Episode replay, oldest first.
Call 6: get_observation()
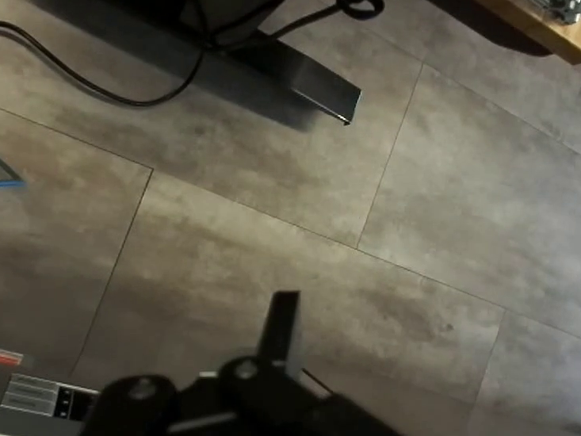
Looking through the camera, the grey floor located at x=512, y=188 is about 1.41 meters away.
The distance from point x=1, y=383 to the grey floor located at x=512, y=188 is 1.27 meters.
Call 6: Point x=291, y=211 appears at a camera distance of 1.24 meters.
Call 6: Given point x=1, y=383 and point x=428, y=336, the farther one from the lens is point x=428, y=336.
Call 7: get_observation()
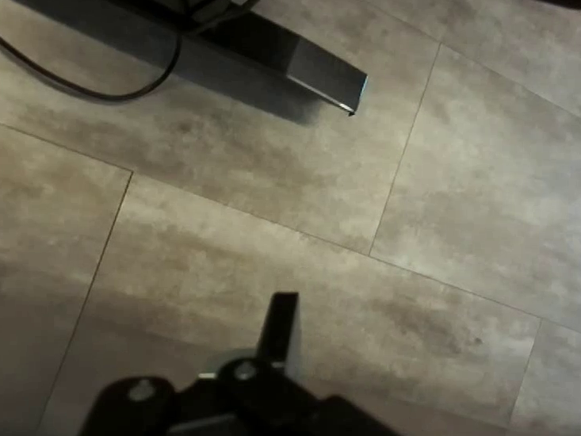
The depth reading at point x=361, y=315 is 1.13 meters.
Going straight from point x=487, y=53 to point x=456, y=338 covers 0.60 meters.
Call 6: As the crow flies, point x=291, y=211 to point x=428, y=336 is 0.45 meters.
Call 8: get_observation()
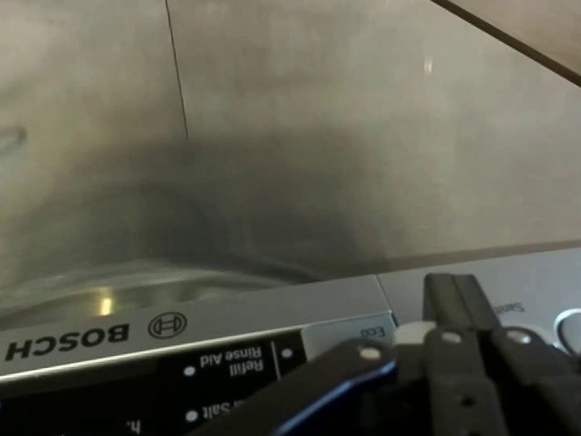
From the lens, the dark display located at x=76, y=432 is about 0.16 meters away.
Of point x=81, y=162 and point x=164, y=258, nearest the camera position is point x=164, y=258.
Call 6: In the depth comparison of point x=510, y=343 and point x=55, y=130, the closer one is point x=55, y=130.
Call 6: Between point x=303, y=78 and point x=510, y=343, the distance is 0.84 meters.
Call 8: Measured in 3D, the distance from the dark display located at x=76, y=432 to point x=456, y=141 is 0.25 meters.
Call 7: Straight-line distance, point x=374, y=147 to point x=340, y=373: 0.45 meters.
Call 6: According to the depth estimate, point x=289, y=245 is 1.24 meters from the camera.
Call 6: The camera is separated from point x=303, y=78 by 1.14 meters.
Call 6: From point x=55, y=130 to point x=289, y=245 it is 0.49 meters.
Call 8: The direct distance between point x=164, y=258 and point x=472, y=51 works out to 0.35 meters.
